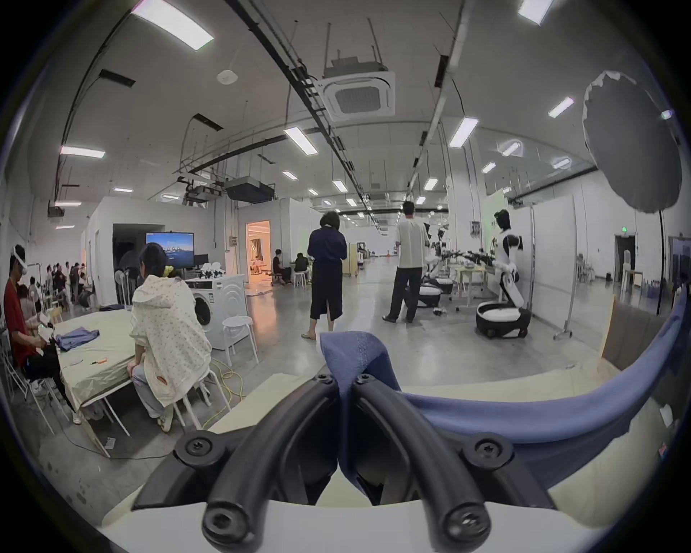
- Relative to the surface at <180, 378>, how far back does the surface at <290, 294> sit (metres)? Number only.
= 4.63
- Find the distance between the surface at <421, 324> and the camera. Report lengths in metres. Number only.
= 2.80
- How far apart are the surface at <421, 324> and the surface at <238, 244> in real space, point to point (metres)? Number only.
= 7.21
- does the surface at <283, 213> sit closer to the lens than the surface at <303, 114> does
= no
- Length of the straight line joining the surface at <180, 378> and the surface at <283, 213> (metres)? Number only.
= 6.85
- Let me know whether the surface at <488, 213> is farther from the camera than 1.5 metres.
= yes
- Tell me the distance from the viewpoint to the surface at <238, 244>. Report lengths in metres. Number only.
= 7.26
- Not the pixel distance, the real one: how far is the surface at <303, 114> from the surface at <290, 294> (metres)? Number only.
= 4.69
